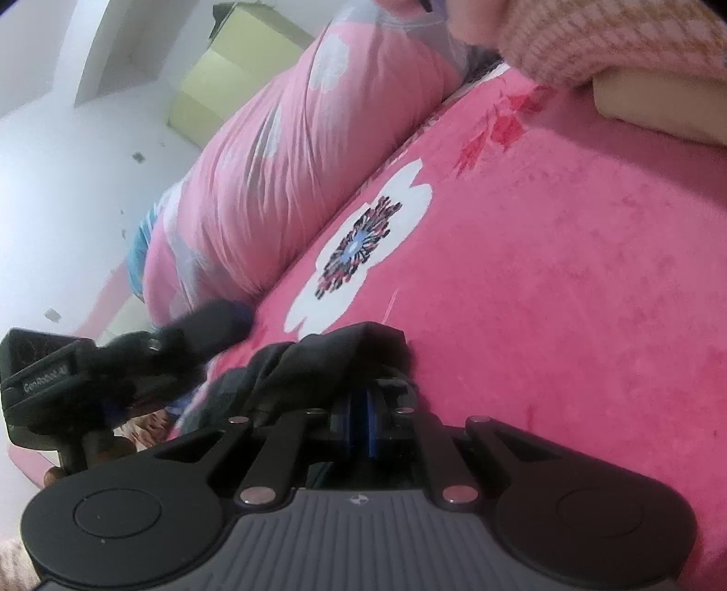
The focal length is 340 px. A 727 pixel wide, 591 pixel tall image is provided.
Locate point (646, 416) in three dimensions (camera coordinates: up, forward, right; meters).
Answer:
(-0.030, 0.064, 0.073)

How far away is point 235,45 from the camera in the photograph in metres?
1.690

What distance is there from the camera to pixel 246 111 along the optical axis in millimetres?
645

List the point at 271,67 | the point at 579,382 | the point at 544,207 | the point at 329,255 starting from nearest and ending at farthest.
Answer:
the point at 579,382 < the point at 544,207 < the point at 329,255 < the point at 271,67

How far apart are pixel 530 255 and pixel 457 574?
0.480 ft

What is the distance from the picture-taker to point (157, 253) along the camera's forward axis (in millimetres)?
709

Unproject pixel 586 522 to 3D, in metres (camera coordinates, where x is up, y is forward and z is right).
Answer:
(-0.039, 0.042, 0.039)

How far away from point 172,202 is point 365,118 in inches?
19.04

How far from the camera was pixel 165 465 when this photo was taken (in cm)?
5.9

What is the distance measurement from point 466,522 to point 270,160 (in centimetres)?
59.0

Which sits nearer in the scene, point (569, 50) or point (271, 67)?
point (569, 50)

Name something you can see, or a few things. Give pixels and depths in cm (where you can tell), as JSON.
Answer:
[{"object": "dark garment", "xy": [316, 356]}, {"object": "pink pillow", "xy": [270, 180], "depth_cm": 55.0}]

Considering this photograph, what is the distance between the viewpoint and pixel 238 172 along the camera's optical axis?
55.9cm

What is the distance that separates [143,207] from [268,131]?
1652 mm

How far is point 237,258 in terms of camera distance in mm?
620

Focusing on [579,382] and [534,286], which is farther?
[534,286]

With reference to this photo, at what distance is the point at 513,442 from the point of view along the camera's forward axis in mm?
74

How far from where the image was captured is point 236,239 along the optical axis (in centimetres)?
59.6
